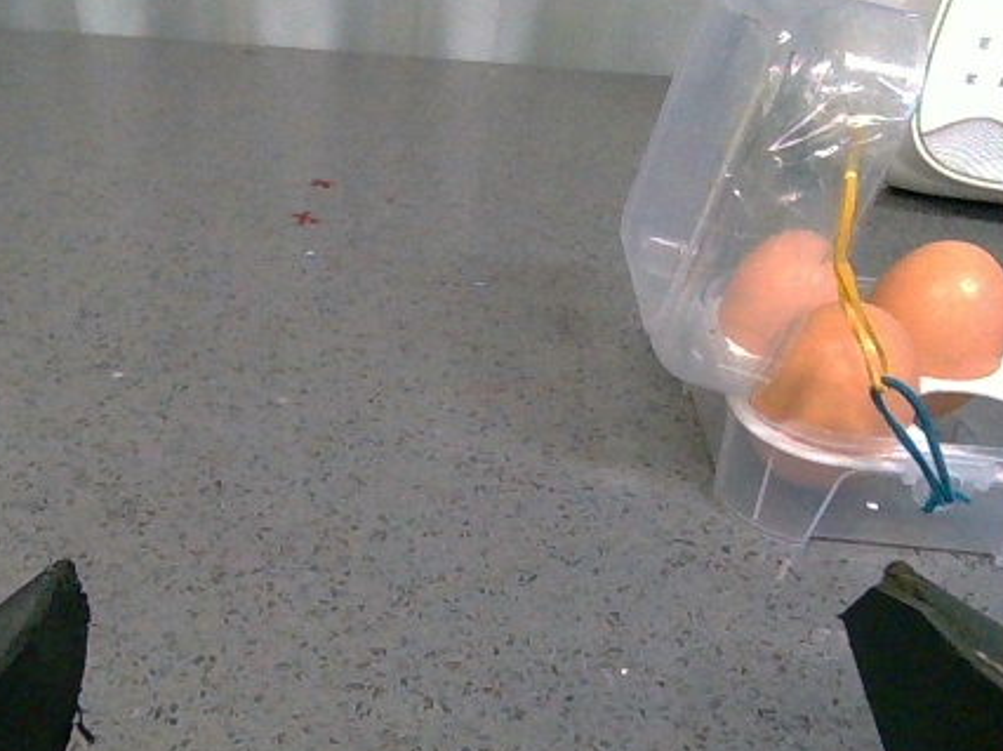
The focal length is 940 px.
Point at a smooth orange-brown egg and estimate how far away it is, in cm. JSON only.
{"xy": [947, 290], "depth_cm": 27.4}
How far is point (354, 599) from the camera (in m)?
0.234
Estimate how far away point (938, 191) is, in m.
0.487
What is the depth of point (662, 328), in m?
0.248
